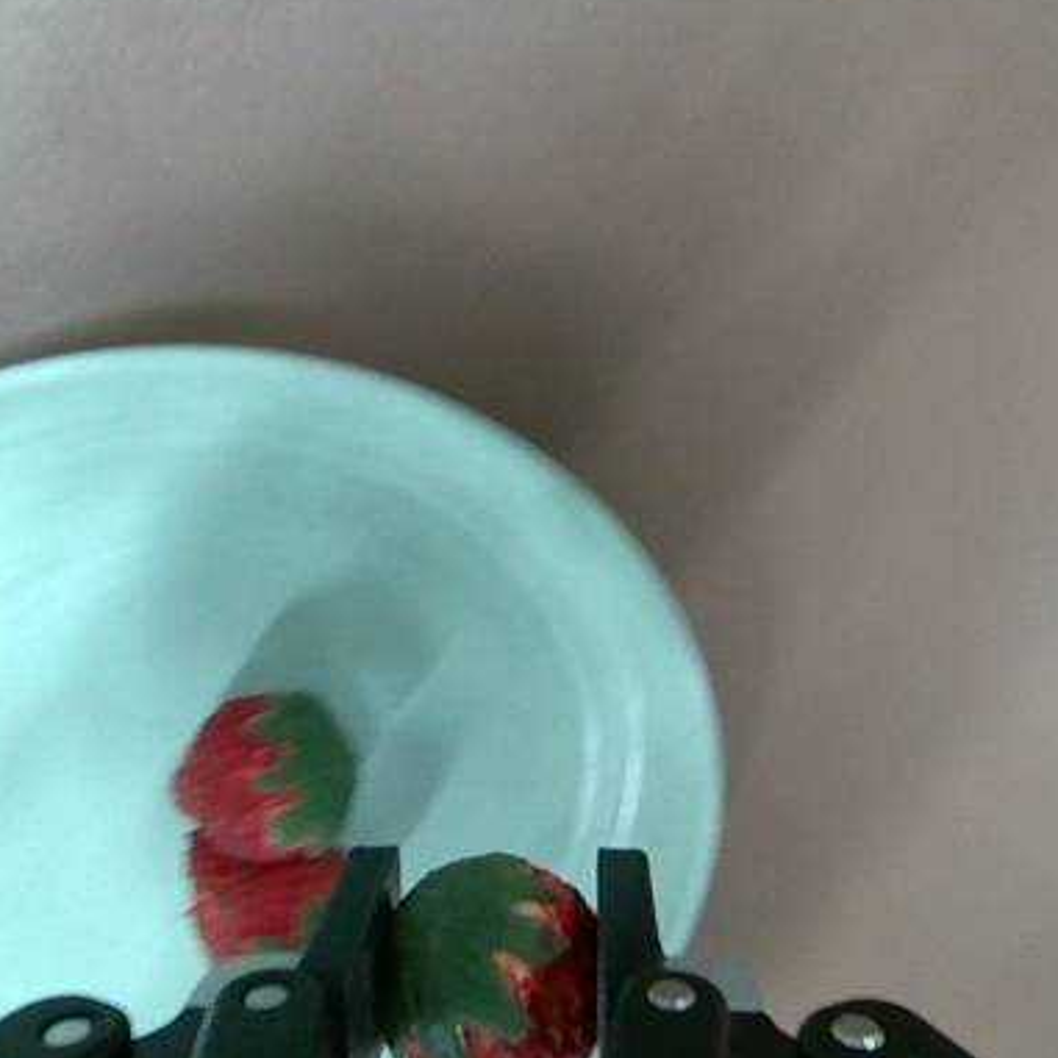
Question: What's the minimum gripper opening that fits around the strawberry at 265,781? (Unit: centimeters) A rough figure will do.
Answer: 3

